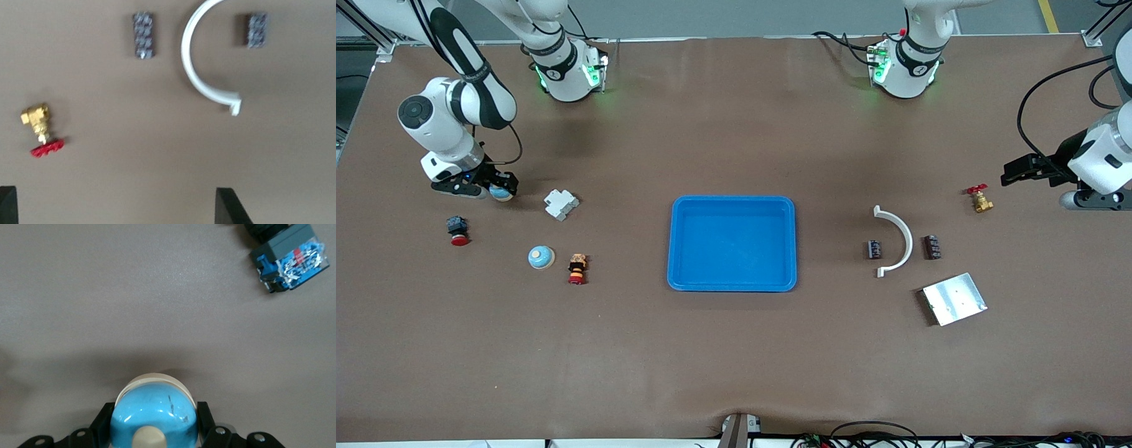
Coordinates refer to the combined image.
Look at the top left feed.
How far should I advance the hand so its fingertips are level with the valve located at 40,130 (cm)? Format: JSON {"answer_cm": 33.3}
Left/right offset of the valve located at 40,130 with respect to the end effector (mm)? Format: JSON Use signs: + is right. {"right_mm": -135}
